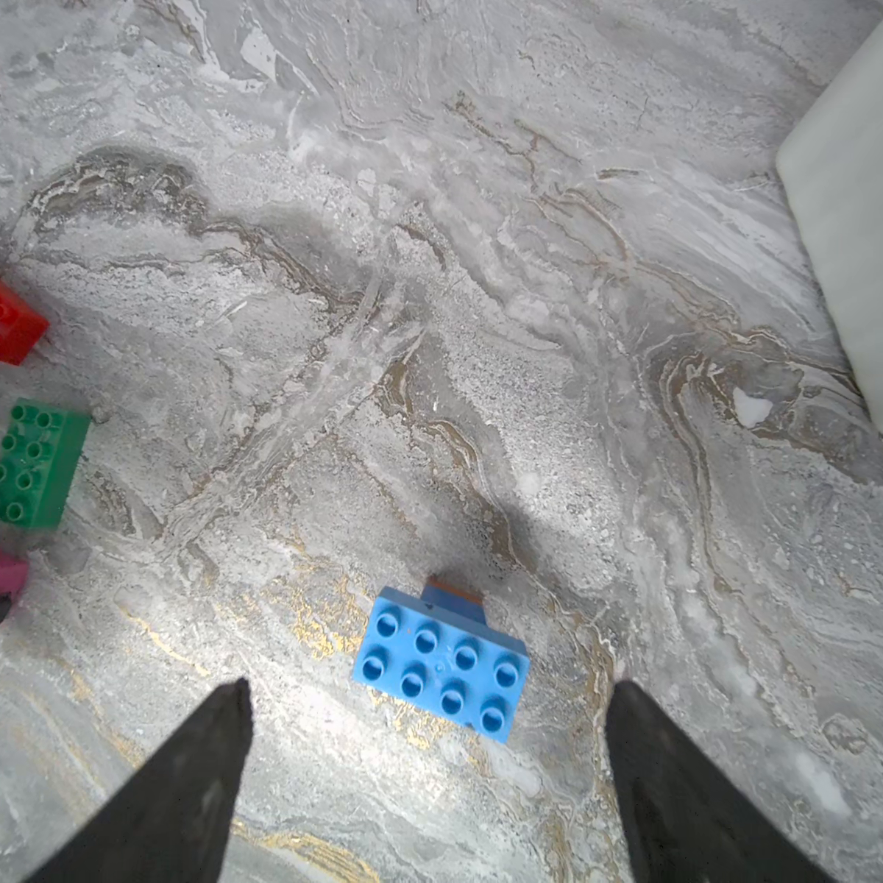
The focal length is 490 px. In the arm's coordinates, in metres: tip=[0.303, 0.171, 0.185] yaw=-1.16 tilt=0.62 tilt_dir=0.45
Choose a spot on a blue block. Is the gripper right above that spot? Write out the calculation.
Blue block: pixel (433, 657)
Where the gripper would land: (439, 611)
Offset right in the image ≈ -0.002 m
Offset up in the image ≈ -0.015 m
Image right, in the arm's axes = (cos(yaw), sin(yaw)) = (cos(-1.16), sin(-1.16)) = (0.399, -0.917)
Image up, in the arm's axes = (-sin(yaw), cos(yaw)) = (0.917, 0.399)
Move = offset right × image right + offset up × image up = -0.002 × (0.399, -0.917) + (-0.015) × (0.917, 0.399) = (-0.015, -0.004) m
Goal = tip + move = (0.303, 0.171) + (-0.015, -0.004) = (0.288, 0.167) m
Length of the move = √((-0.015)² + (-0.004)²) = 0.016 m
Lined up (within 0.02 m)? 0.016 < 0.02, so yes
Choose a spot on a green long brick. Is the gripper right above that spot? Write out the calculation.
Green long brick: pixel (41, 446)
Where the gripper would land: (439, 611)
Offset right in the image ≈ -0.216 m
Offset up in the image ≈ 0.068 m
Image right, in the arm's axes = (cos(yaw), sin(yaw)) = (cos(-1.16), sin(-1.16)) = (0.399, -0.917)
Image up, in the arm's axes = (-sin(yaw), cos(yaw)) = (0.917, 0.399)
Move = offset right × image right + offset up × image up = -0.216 × (0.399, -0.917) + 0.068 × (0.917, 0.399) = (-0.024, 0.225) m
Goal = tip + move = (0.303, 0.171) + (-0.024, 0.225) = (0.279, 0.396) m
Length of the move = √((-0.024)² + 0.225²) = 0.226 m
Lined up (within 0.02 m)? 0.226 ≥ 0.02, so no
